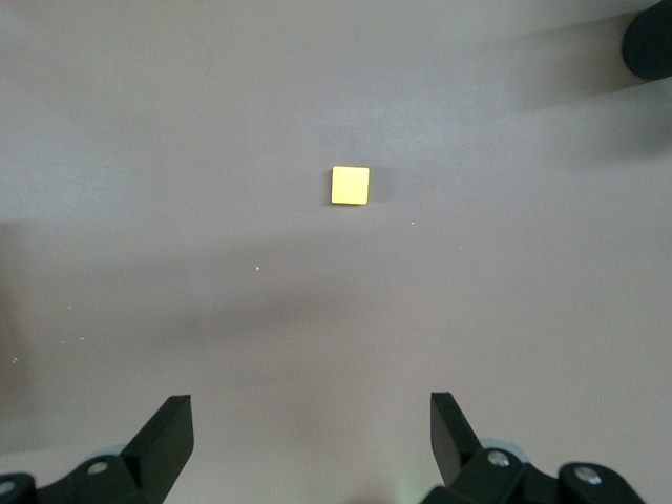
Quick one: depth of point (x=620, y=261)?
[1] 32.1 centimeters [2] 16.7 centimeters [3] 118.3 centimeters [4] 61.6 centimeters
4
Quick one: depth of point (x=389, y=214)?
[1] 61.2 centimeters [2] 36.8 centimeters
1
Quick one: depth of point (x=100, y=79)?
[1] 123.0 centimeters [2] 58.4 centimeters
2
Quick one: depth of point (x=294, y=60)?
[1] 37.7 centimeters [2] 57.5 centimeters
2
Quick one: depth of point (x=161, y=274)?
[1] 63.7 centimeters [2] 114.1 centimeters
1
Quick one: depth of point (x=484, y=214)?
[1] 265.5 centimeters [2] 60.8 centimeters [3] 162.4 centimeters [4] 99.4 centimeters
2
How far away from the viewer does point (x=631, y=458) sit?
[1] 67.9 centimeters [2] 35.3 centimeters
1
